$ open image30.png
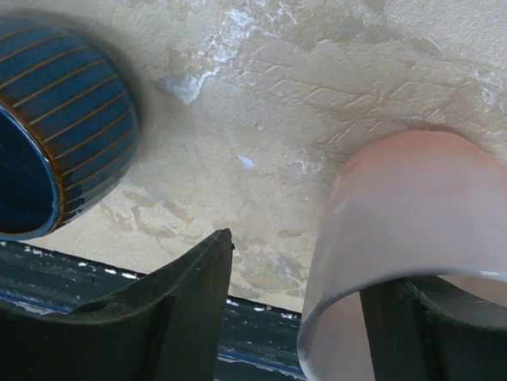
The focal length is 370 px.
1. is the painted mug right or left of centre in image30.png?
Left
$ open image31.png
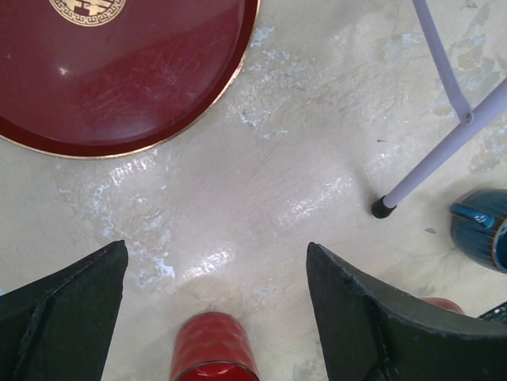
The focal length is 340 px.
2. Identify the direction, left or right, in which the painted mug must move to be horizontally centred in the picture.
Left
